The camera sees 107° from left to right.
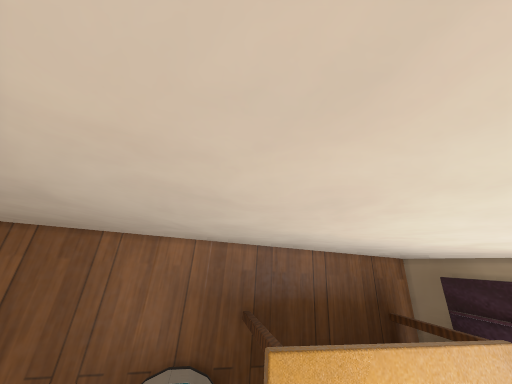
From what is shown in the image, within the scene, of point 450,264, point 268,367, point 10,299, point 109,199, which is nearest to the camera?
point 109,199

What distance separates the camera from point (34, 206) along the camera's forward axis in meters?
0.737

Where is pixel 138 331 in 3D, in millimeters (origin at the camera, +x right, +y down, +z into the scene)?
(-772, 916, 1242)

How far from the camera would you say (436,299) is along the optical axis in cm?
164.4

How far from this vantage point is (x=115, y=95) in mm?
196

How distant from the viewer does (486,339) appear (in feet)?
3.790

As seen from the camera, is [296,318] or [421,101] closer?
[421,101]

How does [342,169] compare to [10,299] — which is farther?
[10,299]

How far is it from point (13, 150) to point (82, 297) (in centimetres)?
137.7

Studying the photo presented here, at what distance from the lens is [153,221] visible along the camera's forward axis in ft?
2.873

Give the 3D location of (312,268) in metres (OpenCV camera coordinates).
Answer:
(0.504, 0.683, 1.689)

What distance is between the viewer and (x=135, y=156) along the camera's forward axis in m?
0.313

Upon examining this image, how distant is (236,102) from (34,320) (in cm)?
183.1

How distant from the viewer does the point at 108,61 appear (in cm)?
16.1

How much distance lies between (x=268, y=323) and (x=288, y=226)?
1.102 m

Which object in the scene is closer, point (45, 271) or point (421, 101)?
point (421, 101)

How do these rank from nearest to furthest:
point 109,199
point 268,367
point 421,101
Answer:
point 421,101 → point 109,199 → point 268,367

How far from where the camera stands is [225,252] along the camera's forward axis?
1543 millimetres

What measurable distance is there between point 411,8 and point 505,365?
1867 mm

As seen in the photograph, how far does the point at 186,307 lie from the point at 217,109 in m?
1.538

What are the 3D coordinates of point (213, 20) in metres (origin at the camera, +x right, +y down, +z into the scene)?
(-0.029, -0.117, 0.129)

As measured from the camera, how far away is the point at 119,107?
21.1cm

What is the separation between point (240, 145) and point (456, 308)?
2.180 meters
